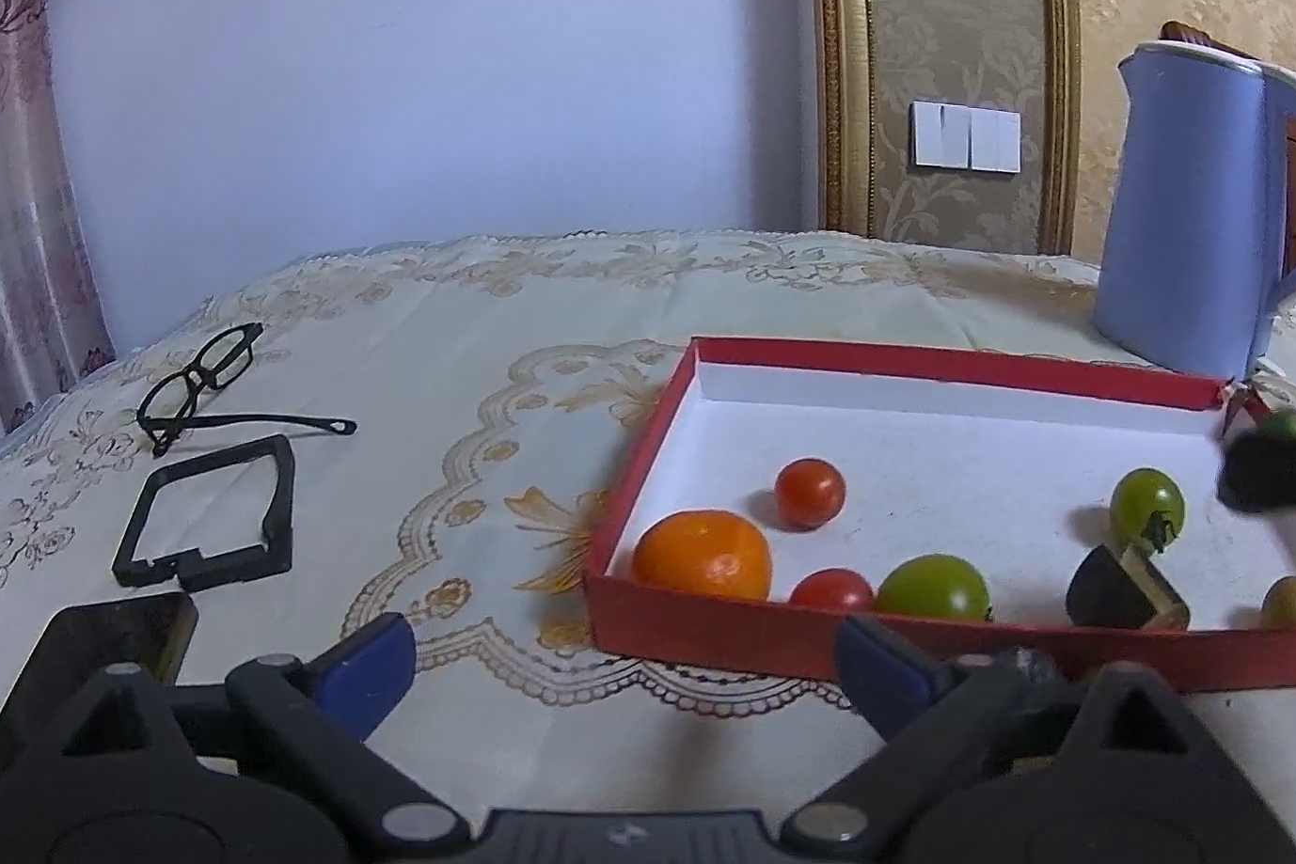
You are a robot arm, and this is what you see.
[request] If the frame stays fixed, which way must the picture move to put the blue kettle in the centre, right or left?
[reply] left
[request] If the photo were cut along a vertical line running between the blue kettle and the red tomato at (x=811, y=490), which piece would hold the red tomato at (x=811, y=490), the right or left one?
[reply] left
